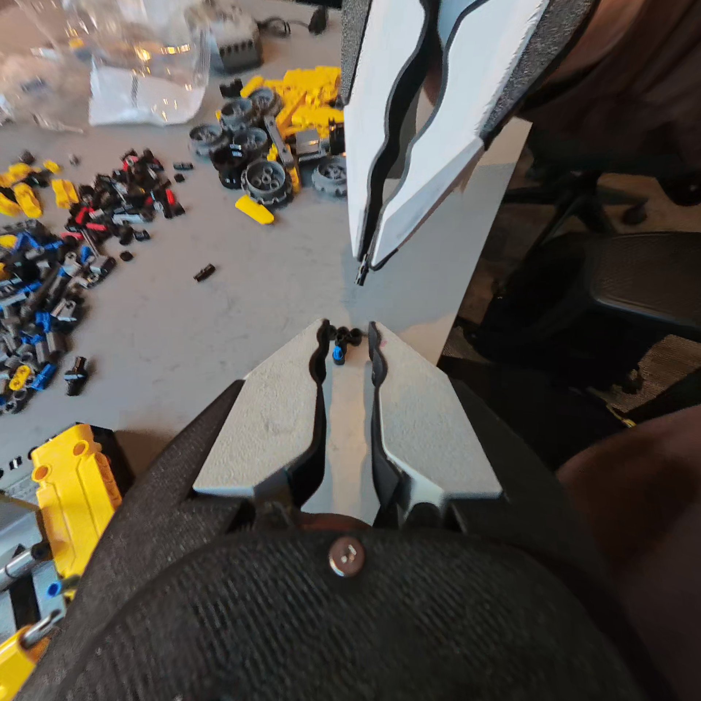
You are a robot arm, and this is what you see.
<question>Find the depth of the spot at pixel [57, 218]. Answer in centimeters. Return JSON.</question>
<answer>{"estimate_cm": 24.4}</answer>
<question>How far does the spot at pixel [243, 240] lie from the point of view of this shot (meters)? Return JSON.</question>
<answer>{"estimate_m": 0.228}</answer>
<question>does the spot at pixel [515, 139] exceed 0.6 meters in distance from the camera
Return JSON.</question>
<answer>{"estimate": false}</answer>
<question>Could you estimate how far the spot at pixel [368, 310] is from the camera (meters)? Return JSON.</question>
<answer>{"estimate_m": 0.198}</answer>
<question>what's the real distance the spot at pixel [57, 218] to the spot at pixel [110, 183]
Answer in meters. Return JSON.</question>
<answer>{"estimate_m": 0.052}</answer>
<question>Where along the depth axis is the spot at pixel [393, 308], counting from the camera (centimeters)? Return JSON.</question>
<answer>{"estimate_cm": 19.8}</answer>
